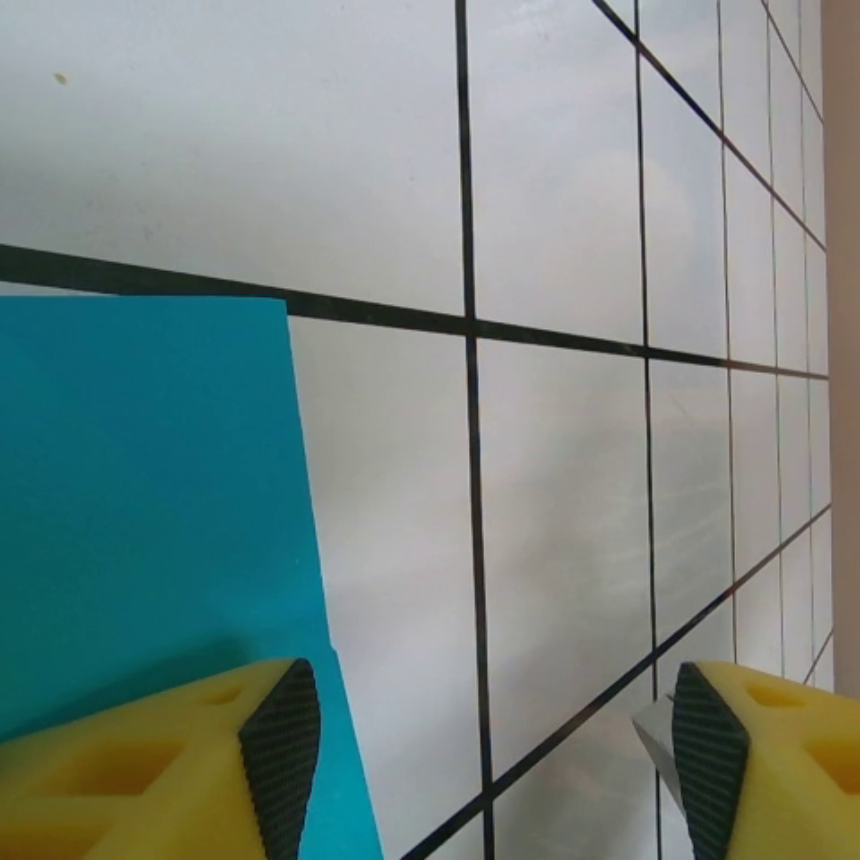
(1) Left or right: where is the teal paper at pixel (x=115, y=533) relative to the jaws?
Solution: To bring the tool in line with the teal paper, nudge it left.
(2) What's the camera's distance to the tile at pixel (x=561, y=411)?
Solution: Relative to the camera, the tile at pixel (x=561, y=411) sits at a depth of 18.2 centimetres.
(3) If you want to line up with the tile at pixel (x=561, y=411), is it a left or a right move?
Solution: For alignment with the tile at pixel (x=561, y=411), the direction of travel is right.
(4) up or down in the cam view to aim at the teal paper
Solution: From the wrist cam's viewpoint, getting the tool on the teal paper means going up.
